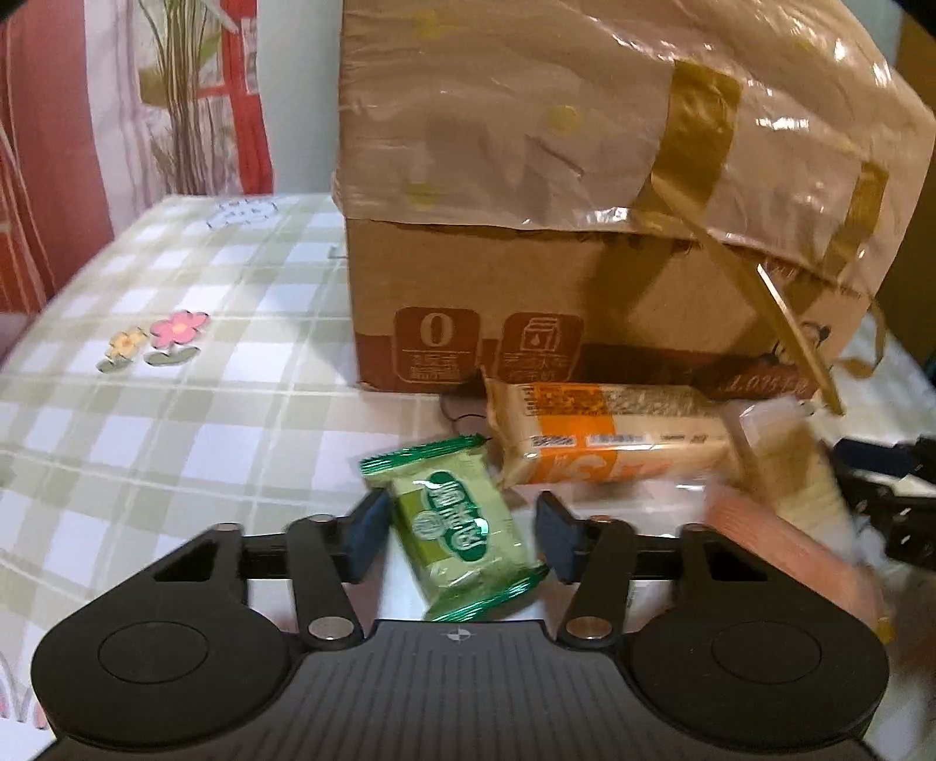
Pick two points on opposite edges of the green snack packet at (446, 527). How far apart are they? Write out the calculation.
True span ≈ 3.8 cm
Edge pixels: (403, 546), (504, 502)
Span in pixels = sqrt((504 - 403)^2 + (546 - 502)^2) = 110 px
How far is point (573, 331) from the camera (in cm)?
18.2
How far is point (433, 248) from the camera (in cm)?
15.2
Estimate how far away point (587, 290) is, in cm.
16.6
